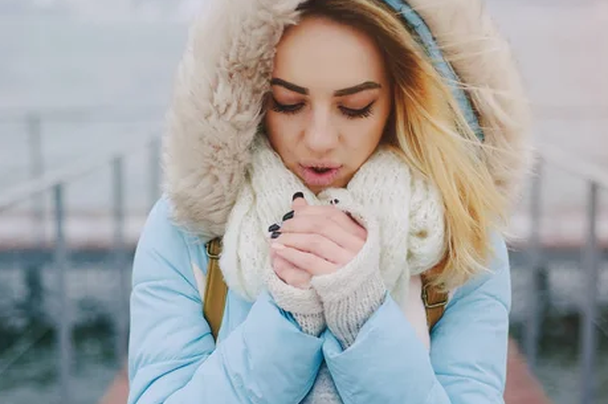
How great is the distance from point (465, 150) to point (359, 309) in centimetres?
29

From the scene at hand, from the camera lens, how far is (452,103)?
1.17 meters

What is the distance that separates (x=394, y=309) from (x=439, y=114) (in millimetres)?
288

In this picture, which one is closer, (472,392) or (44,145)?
(472,392)

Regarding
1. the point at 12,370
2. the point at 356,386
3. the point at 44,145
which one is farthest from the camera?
the point at 44,145

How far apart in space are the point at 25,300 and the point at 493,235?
6180 millimetres

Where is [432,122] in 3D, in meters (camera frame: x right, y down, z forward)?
(0.17, -0.11, 1.17)

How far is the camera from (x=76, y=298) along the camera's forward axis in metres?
7.21

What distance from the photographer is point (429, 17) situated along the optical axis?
1.13m

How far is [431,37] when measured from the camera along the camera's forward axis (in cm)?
114

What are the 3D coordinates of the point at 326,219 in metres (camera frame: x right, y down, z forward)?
(0.03, 0.02, 1.06)

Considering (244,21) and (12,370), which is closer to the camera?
(244,21)

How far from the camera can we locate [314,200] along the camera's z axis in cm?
115

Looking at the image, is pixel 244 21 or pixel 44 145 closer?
pixel 244 21

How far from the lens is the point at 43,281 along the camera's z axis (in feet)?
22.7

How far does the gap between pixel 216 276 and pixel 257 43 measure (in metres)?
0.32

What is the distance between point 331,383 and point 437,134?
1.19ft

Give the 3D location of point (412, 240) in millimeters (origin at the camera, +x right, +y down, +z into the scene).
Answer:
(141, 50, 1126)

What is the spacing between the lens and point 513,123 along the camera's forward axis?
1199 millimetres

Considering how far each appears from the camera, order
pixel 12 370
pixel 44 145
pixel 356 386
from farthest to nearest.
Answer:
pixel 44 145
pixel 12 370
pixel 356 386

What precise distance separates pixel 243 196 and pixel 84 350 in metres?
5.71

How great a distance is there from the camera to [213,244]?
3.84ft

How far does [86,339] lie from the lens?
6.68m
